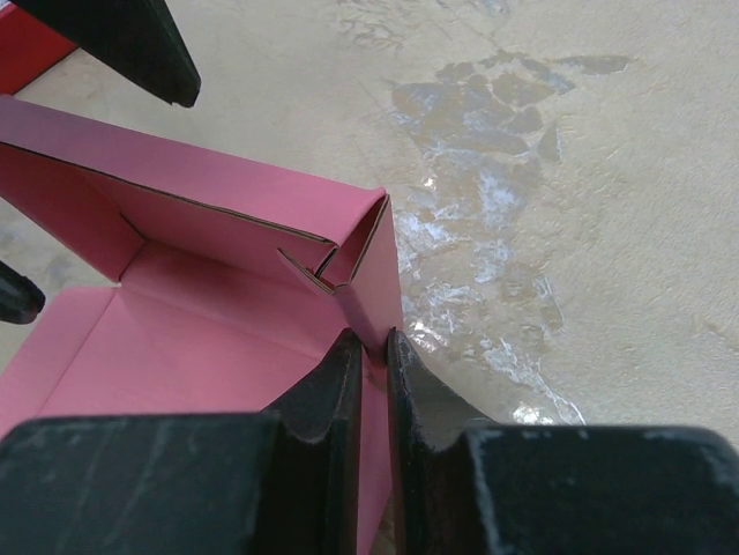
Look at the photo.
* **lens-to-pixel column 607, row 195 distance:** 18.8cm
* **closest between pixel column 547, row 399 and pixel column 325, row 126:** pixel column 547, row 399
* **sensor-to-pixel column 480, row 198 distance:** 20.3cm
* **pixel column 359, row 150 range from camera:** 23.3cm
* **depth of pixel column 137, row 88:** 30.7cm
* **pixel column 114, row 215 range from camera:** 17.9cm
